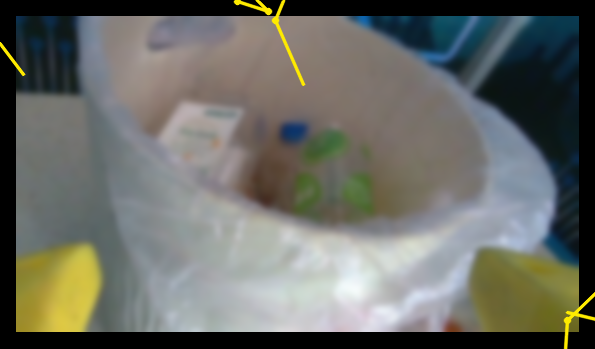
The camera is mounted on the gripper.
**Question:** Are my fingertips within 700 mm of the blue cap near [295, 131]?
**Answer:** yes

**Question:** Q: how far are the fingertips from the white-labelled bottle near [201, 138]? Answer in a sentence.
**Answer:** Measured at the fingertips, my distance to the white-labelled bottle near [201, 138] is 228 mm.

